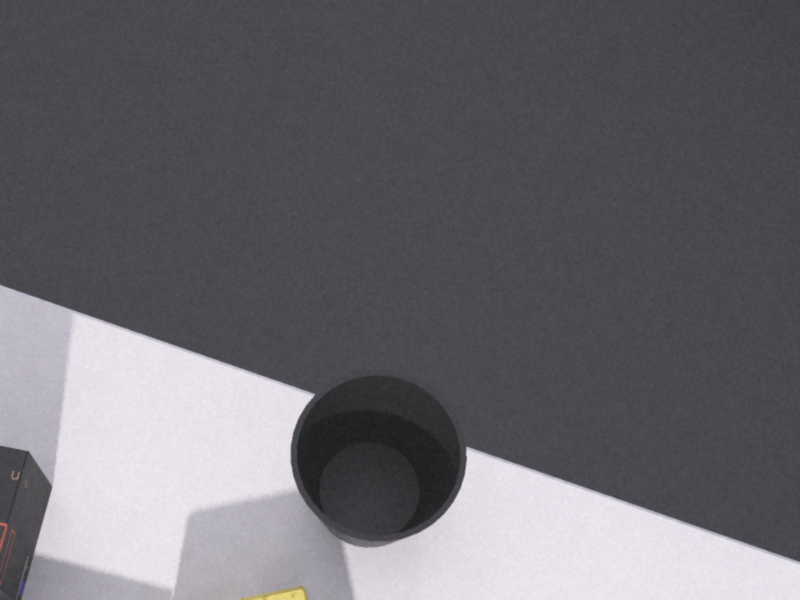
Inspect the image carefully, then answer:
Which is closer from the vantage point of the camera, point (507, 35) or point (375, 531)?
point (375, 531)

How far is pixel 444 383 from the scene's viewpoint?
1483 millimetres

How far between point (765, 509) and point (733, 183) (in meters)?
0.377

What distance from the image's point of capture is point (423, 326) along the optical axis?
59.21 inches

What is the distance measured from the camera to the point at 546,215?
1562 millimetres

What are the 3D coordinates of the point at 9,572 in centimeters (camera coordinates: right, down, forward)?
(-18.3, 12.8, 65.6)

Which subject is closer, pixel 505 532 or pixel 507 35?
pixel 505 532

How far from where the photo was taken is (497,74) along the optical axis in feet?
5.320

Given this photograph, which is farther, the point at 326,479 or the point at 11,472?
the point at 326,479

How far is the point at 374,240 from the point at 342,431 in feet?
2.739

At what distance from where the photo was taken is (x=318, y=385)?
4.826 feet

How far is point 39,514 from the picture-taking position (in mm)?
696

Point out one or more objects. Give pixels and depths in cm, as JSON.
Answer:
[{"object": "cup", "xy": [378, 457], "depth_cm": 73.0}]

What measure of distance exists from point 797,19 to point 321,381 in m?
0.733

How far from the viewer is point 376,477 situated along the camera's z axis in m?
0.726

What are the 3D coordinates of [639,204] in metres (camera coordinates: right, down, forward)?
(0.270, -0.108, 1.576)

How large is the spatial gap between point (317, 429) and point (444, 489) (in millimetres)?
69

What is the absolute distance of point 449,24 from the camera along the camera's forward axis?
5.381ft
